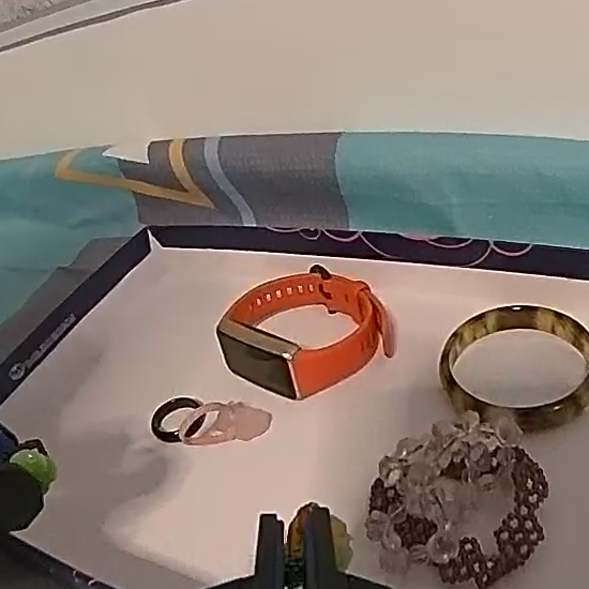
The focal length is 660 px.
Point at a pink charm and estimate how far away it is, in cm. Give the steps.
Location: (220, 422)
Endpoints: (181, 427), (271, 416)
Size in pixels = √((271 - 181)² + (427 - 416)²) = 91 px
True size ≈ 3.7 cm
Depth = focal length × true size / size in pixels = 660 × 3.7 / 91 = 26.8 cm
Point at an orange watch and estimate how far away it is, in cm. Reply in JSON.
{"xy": [285, 368], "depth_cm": 24.7}
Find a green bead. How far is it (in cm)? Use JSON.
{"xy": [29, 461], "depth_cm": 17.0}
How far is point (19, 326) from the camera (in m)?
0.363
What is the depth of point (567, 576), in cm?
17.4
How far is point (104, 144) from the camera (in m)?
0.454
